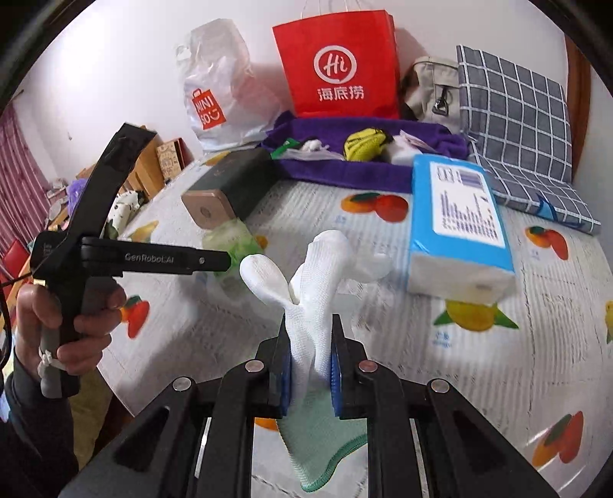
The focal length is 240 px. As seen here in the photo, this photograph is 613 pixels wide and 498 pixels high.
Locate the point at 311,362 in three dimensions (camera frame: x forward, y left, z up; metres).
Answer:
(0.095, 0.000, -0.044)

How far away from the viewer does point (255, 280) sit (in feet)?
0.408

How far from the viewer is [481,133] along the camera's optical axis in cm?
27.5

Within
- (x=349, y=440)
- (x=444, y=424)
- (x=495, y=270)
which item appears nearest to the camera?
(x=444, y=424)

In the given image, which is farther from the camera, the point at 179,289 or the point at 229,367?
the point at 179,289

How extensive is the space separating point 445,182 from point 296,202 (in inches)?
7.41

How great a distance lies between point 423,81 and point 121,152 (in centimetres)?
48.4

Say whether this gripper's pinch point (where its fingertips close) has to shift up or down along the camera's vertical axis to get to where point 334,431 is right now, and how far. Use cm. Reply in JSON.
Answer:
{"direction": "down", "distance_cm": 4.6}

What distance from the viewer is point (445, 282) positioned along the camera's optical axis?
166 mm

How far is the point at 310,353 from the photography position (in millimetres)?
97

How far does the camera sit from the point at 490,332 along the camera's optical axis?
15.1cm

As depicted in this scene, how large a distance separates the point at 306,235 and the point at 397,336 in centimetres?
14.8

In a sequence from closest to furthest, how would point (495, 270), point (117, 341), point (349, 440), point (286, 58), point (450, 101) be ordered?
1. point (349, 440)
2. point (495, 270)
3. point (117, 341)
4. point (450, 101)
5. point (286, 58)

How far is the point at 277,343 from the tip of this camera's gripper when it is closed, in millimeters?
41

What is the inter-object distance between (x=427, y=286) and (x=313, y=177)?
21.7 centimetres

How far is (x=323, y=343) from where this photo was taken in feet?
0.323

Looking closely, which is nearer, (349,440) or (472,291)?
(349,440)

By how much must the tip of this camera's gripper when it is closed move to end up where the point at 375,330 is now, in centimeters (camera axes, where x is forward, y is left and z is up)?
(5.0, -5.0, -1.9)

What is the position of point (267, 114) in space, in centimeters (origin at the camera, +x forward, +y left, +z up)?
(44.7, 9.8, 32.5)

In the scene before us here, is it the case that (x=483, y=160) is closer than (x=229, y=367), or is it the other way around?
(x=229, y=367)

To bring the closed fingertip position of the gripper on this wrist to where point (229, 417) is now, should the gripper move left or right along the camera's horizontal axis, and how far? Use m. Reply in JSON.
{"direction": "left", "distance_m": 0.023}

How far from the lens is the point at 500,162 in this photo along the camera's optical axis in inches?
11.21

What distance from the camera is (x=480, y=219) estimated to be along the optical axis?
0.158m

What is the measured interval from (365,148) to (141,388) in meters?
0.391

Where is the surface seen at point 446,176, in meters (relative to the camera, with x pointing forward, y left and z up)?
(0.200, -0.137, 0.086)

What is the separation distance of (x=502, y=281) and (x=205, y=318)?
0.268 metres

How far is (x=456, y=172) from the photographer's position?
202mm
